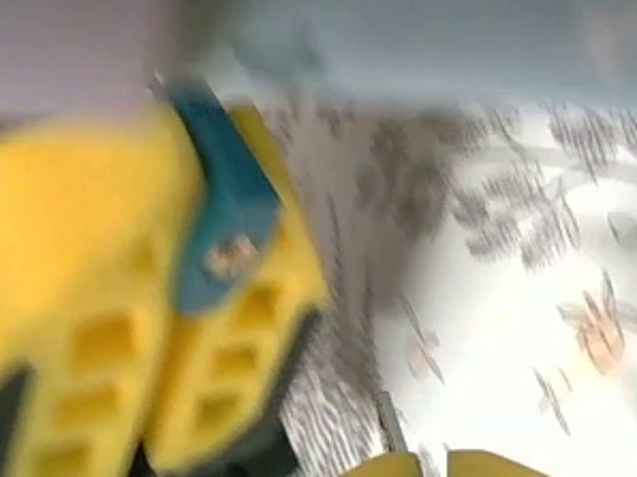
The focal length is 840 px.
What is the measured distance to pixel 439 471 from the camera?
0.283 feet

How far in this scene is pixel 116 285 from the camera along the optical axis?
11.5cm

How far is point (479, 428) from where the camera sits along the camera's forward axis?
154 mm

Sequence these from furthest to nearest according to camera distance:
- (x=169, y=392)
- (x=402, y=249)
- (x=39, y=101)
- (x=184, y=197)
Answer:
(x=402, y=249), (x=169, y=392), (x=184, y=197), (x=39, y=101)

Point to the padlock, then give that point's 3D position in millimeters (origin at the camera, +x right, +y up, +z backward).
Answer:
[229, 199], at (-12, 5, -114)

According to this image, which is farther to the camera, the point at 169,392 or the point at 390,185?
the point at 390,185

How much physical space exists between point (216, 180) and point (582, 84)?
61 millimetres

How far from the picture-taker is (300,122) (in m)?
0.24

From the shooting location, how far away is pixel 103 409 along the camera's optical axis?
132 mm

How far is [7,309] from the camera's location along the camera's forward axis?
0.372 ft

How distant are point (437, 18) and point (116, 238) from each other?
67mm

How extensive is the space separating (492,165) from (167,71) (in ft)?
0.32

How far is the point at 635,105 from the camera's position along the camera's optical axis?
69 millimetres

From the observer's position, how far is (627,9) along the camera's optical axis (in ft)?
0.20

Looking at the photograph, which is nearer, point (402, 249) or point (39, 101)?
point (39, 101)

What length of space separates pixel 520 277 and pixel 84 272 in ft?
0.22

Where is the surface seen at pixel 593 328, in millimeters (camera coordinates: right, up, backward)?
(40, -13, -119)

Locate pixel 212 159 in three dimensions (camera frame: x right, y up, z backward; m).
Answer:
(-0.014, 0.011, -0.116)
